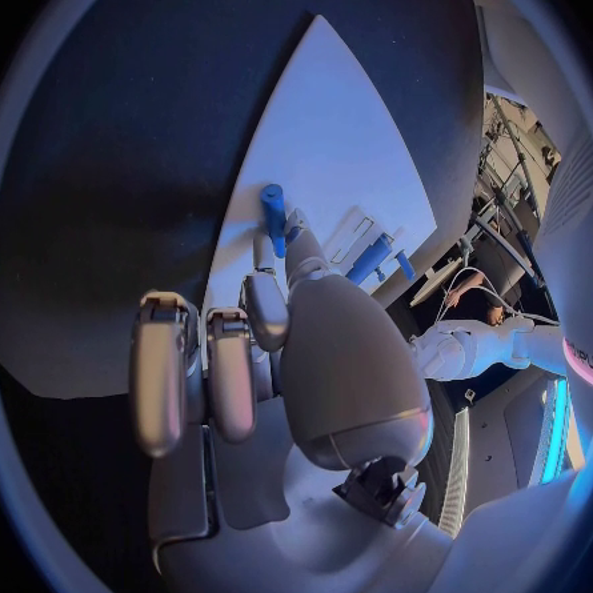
Distance from the held peg at pixel (x=273, y=216) to the point at (x=303, y=169)? [inches] Use a full sentence. Answer: distance from the point at (x=303, y=169) to the held peg at pixel (x=273, y=216) is roughly 1.2 inches
Would the held peg at pixel (x=273, y=216) be more than 7 inches from the camera in this shot? Answer: No.
Distance of the point at (x=407, y=308) from the lens? [inches] Use a full sentence. Answer: Measured from the camera, the point at (x=407, y=308) is 82.2 inches away.
The point at (x=325, y=212): more than 2 inches from the lens or not? Answer: Yes.
Is the gap between the camera and the point at (x=207, y=243) smaller than 2 inches? Answer: No.
Find the distance between the point at (x=456, y=356) and the camera. [inches] Use a full sentence. Answer: The point at (x=456, y=356) appears at a camera distance of 11.0 inches.
Give me the depth of the point at (x=303, y=169). [inches] Use a full sentence. Answer: The depth of the point at (x=303, y=169) is 4.1 inches.
Quick one: depth of the point at (x=197, y=267)? [inches] Use a full sentence. Answer: The camera is separated from the point at (x=197, y=267) by 5.0 inches.
